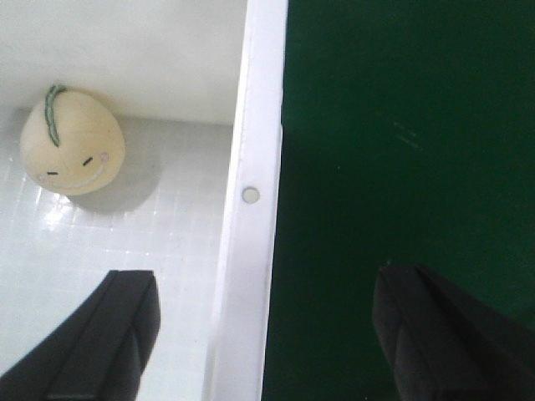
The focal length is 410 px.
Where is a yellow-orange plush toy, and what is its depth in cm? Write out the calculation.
Location: (74, 149)
Edges: (50, 190), (96, 99)
Span in the image = √((96 − 50)² + (190 − 99)²) = 102 px
Physical span ≈ 7.7 cm
Depth = focal length × physical span / span in the image = 410 × 7.7 / 102 = 31.0 cm
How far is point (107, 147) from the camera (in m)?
0.318
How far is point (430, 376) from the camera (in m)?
0.077
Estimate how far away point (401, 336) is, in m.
0.094
